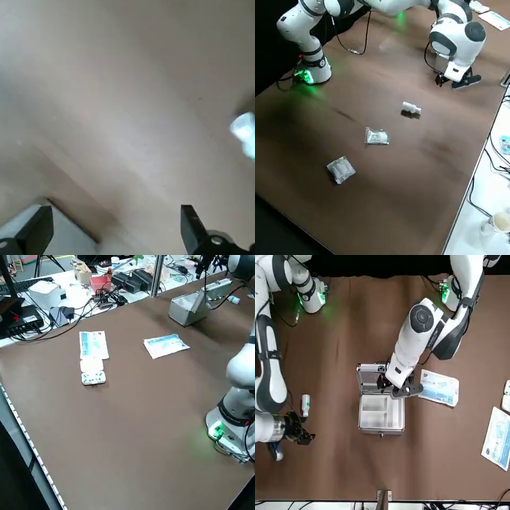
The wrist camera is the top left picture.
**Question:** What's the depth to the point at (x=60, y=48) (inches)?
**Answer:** about 11.2 in

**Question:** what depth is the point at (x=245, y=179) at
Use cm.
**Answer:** about 32.0 cm

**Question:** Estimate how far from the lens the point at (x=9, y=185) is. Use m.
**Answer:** about 0.415 m

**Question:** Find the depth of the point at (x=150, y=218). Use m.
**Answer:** about 0.388 m

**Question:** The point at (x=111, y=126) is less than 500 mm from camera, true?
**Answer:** yes

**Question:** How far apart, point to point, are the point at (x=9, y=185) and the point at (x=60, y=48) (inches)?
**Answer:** about 11.2 in

